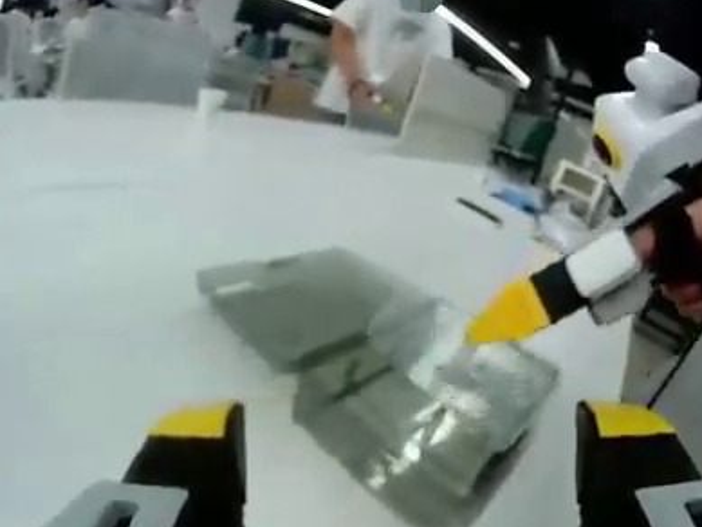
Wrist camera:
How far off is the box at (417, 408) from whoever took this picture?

258 millimeters

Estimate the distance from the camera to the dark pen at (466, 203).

849 millimeters

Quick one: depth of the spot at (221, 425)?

94 millimeters

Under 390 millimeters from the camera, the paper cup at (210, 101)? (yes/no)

no

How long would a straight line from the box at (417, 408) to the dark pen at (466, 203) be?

676 millimeters

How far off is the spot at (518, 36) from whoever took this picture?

4355 millimeters

